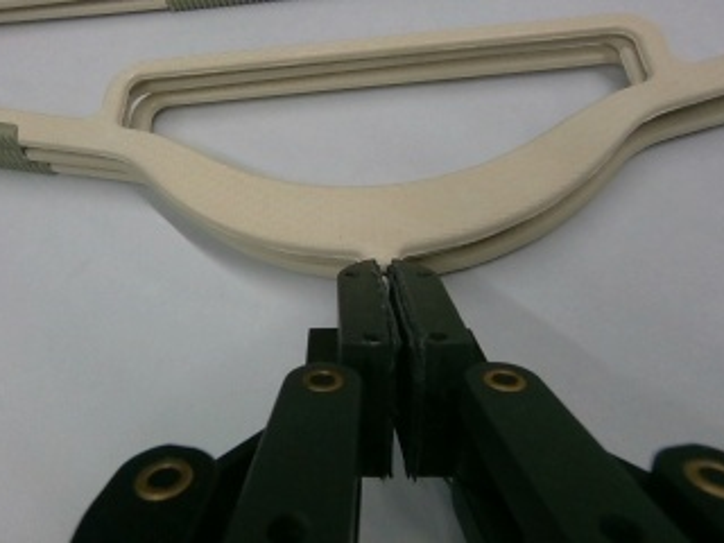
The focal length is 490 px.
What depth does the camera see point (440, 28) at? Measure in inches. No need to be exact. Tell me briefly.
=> Along the camera's viewing axis, point (440, 28) is 6 in out.
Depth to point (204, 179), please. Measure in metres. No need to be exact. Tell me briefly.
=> The depth of point (204, 179) is 0.11 m.
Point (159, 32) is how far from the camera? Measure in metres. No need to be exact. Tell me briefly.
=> Along the camera's viewing axis, point (159, 32) is 0.17 m out.
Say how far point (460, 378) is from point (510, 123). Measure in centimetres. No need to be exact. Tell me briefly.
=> The estimated distance from point (510, 123) to point (460, 378) is 9 cm.
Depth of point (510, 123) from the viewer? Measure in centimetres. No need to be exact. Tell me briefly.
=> The distance between the lens and point (510, 123) is 14 cm.
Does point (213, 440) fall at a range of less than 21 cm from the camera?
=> Yes
